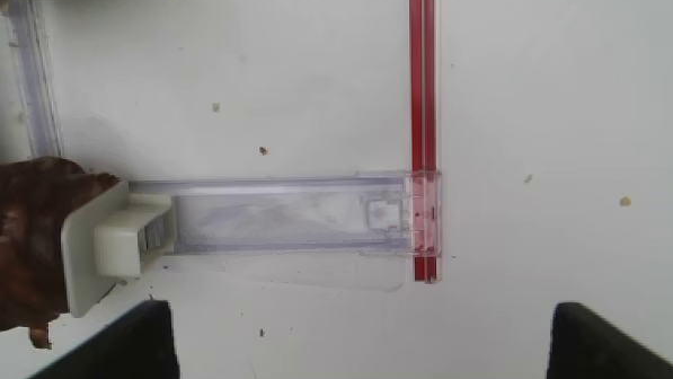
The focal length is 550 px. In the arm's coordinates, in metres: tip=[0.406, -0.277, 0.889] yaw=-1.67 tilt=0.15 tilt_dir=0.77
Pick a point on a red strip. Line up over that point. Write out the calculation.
Red strip: pixel (419, 133)
Spot straight below the gripper: (394, 188)
Gap right in the image ≈ 0.010 m
Gap up in the image ≈ 0.024 m
Image right, in the arm's axes = (cos(yaw), sin(yaw)) = (cos(-1.67), sin(-1.67)) = (-0.099, -0.995)
Image up, in the arm's axes = (-sin(yaw), cos(yaw)) = (0.995, -0.099)
Move = gap right · image right + gap up · image up = 0.010 · (-0.099, -0.995) + 0.024 · (0.995, -0.099) = (0.023, -0.012) m
New position = tip + move = (0.406, -0.277) + (0.023, -0.012) = (0.429, -0.289) m
Distance to move = √(0.023² + (-0.012)²) = 0.026 m
Already lined up (within 0.02 m)? 0.026 ≥ 0.02, so no
